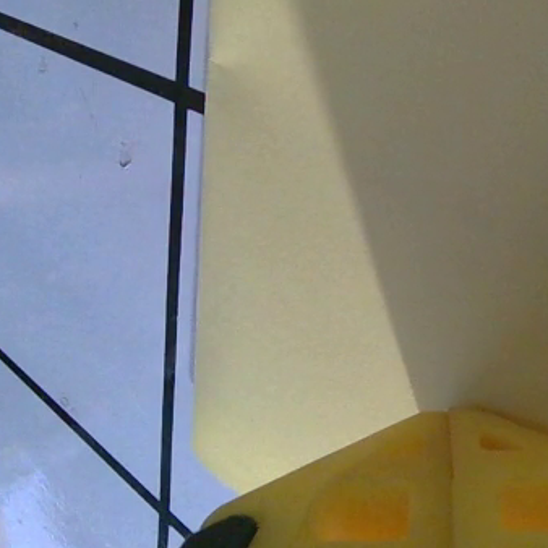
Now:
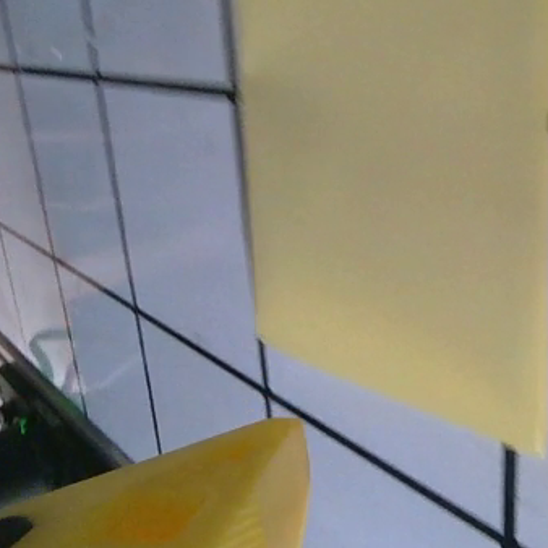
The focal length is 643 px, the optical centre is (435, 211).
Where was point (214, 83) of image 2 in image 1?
[153, 63]
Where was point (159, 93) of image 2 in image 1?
[54, 49]
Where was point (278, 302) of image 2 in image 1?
[207, 399]
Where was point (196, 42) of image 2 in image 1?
out of view
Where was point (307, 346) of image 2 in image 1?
[245, 472]
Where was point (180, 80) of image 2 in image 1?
[94, 41]
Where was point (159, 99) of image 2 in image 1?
[53, 58]
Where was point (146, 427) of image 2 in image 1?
out of view
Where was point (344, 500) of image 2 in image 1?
out of view
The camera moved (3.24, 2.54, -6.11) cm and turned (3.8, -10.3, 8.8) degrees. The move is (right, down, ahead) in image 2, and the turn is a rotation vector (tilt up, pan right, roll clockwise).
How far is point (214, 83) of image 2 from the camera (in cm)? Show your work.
Match in image 1: (153, 63)
Lens distortion: small
Corrected for the turn = (153, 63) rotated by (-3.8, 10.3, -8.8) degrees = (269, 148)
Parallax in y = 148 − 83 = 65 px
Pixels from centre = 148 − 211 = -63 px
Depth = (focal length × move down − pixels from centre × move ahead) / parallax = (643 × 2.54 − (-63) × (-6.11)) / 65 = (1633.22 − 384.93) / 65 = 1248.29 / 65 = 19.2 cm
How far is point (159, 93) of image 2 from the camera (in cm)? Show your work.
Match in image 1: (54, 49)
Lens distortion: small
Corrected for the turn = (54, 49) rotated by (-3.8, 10.3, -8.8) degrees = (185, 151)
Parallax in y = 151 − 93 = 58 px
Pixels from centre = 151 − 211 = -60 px
Depth = (focal length × move down − pixels from centre × move ahead) / parallax = (643 × 2.54 − (-60) × (-6.11)) / 58 = (1633.22 − 366.6) / 58 = 1266.62 / 58 = 21.8 cm
